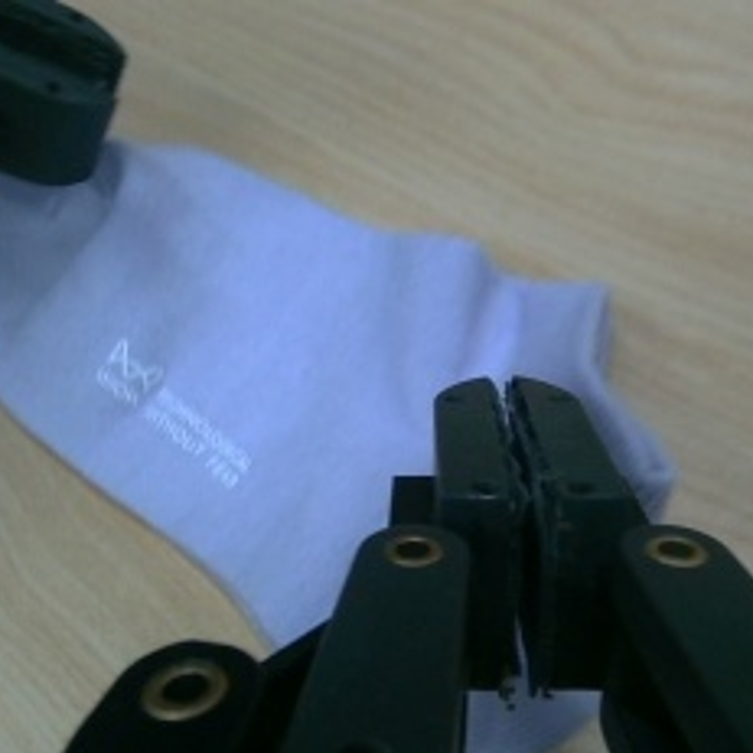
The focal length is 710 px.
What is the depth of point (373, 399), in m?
0.139
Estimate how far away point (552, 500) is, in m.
0.077
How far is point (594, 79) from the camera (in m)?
0.192
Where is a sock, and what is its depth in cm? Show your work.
Pixel: (223, 337)
Edges: (47, 442), (522, 279)
Apparent size = sqrt((522 - 47)^2 + (442 - 279)^2) = 502 px
Physical size: about 11.3 cm
Distance from the camera = focal length * physical size / apparent size = 710 * 11.3 / 502 = 16.0 cm
